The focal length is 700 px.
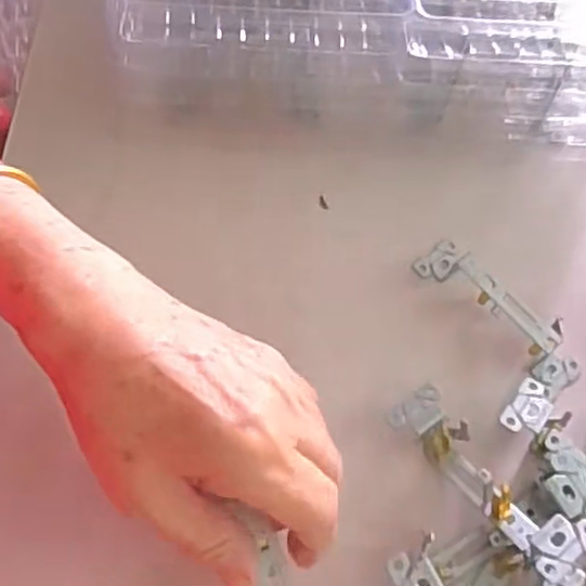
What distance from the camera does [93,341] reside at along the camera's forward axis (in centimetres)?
27.1

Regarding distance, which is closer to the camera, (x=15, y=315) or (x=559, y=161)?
(x=15, y=315)

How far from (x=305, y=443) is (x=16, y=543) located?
0.502 feet

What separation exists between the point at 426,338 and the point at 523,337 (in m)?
0.055

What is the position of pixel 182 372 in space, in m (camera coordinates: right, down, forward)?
(-0.042, 0.028, 0.270)

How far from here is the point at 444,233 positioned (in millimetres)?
437

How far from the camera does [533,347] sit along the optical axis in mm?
403

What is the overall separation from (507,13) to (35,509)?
0.387m

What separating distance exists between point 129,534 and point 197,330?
0.118 meters

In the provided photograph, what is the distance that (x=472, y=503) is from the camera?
36.3cm

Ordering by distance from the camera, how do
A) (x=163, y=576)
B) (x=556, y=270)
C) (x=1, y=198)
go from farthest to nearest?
(x=556, y=270)
(x=163, y=576)
(x=1, y=198)

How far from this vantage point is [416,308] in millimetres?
418

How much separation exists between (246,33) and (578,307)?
259 mm

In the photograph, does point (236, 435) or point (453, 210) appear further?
point (453, 210)

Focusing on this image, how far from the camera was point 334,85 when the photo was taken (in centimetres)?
41.0

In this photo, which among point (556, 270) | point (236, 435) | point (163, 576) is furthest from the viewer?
point (556, 270)

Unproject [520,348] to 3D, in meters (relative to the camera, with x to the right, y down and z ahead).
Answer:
(0.129, 0.029, 0.407)

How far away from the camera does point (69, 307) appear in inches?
10.86

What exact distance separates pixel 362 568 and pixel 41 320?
0.634ft

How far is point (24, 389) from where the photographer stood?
0.352 m

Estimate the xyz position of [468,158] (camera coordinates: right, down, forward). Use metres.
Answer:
(0.116, -0.090, 0.457)

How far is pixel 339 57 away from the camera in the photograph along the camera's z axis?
1.290 feet

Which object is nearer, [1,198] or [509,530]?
[1,198]
